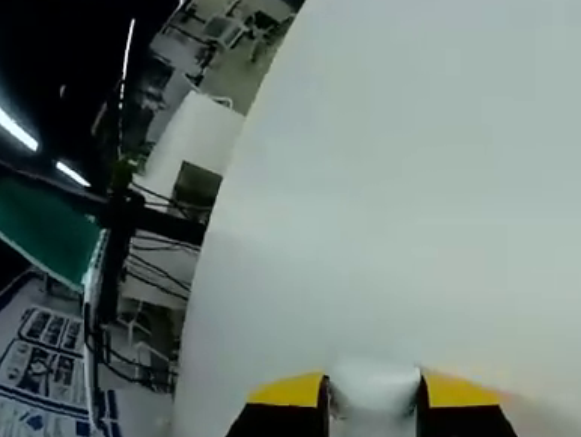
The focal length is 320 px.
<question>Where along the depth axis is point 249,26, counting from the camera? A rough figure will do. Write numbers in words.</question>
<answer>one hundred forty-five inches</answer>
<question>Which has the larger depth value, point 274,169 or point 154,124?</question>
<answer>point 154,124</answer>
<question>Now determine: point 455,157 or point 130,79, which is farther from the camera?</question>
<answer>point 130,79</answer>
<question>Estimate depth: point 542,425. A rough figure will do. Write numbers in words.</question>
<answer>three inches</answer>
